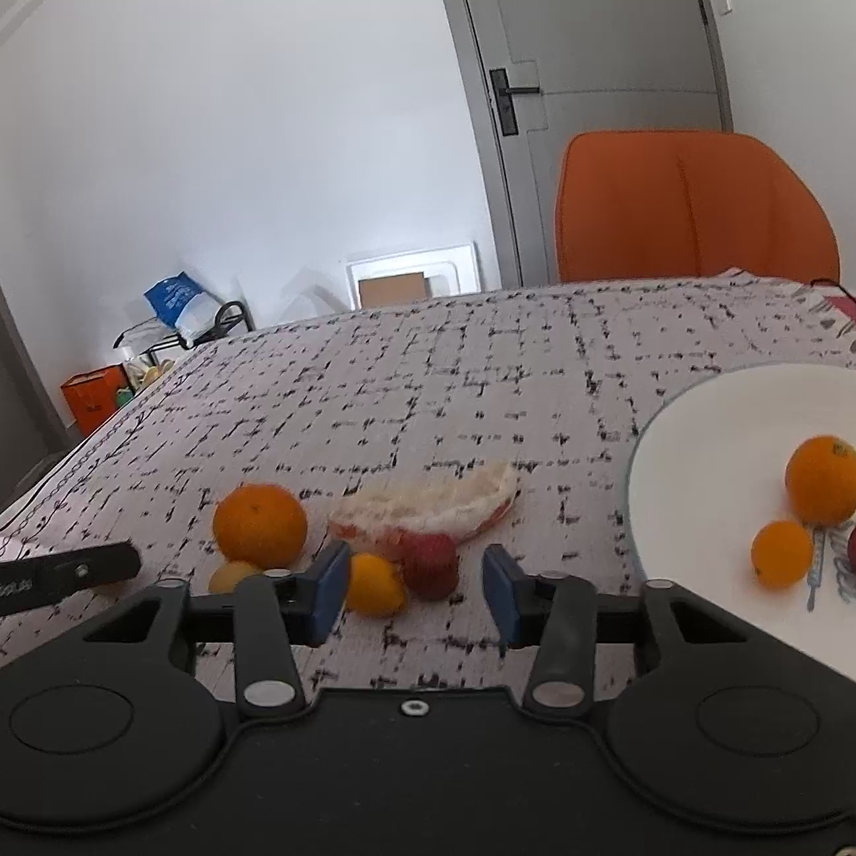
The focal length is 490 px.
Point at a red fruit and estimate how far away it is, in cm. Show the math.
Pixel: (428, 557)
Opposite edges: (429, 534), (429, 600)
Apparent size = 600 - 534 = 66 px
Actual size ≈ 2.5 cm
Distance from the camera = focal length * actual size / apparent size = 490 * 2.5 / 66 = 18.6 cm
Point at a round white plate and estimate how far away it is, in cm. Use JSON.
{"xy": [706, 474], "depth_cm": 17.4}
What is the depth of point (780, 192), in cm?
52.0
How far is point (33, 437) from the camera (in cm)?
209.8
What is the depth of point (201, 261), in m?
1.775
